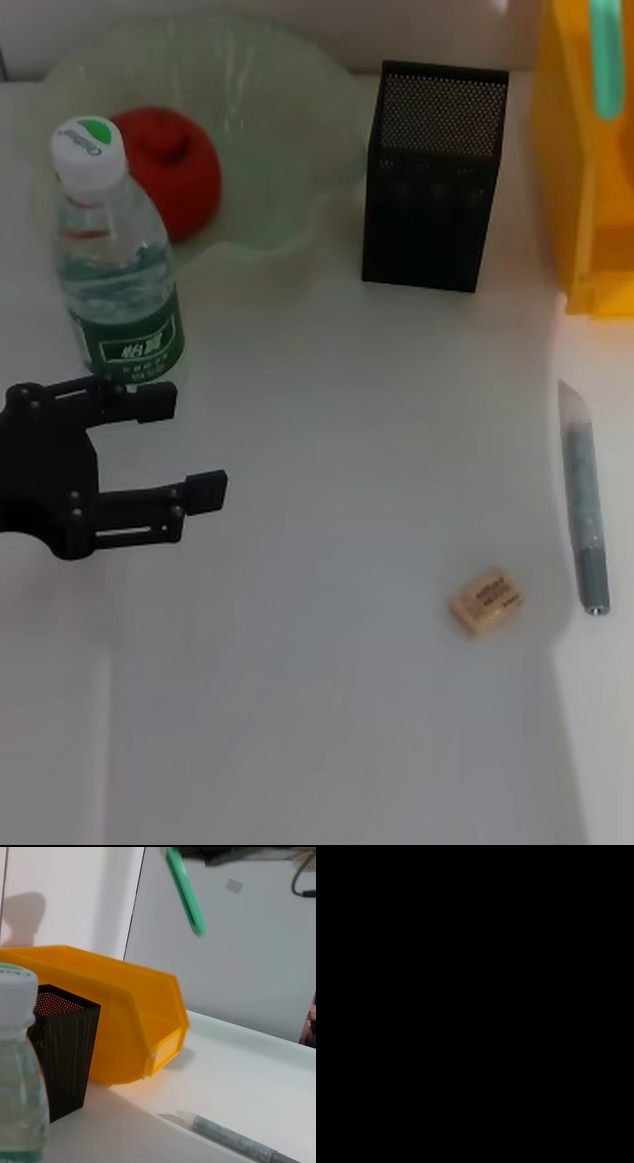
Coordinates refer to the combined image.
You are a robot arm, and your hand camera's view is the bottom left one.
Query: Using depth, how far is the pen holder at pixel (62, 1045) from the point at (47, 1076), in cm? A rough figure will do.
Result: approx 3 centimeters
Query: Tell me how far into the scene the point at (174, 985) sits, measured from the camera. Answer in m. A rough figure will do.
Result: Roughly 0.53 meters.
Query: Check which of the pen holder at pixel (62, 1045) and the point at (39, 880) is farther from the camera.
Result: The point at (39, 880), it's more distant.
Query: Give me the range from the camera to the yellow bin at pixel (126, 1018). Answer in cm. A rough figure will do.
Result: Maybe 42 centimeters.
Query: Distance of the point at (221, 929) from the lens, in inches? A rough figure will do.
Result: 32 inches from the camera.
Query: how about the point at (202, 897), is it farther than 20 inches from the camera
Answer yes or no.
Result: yes
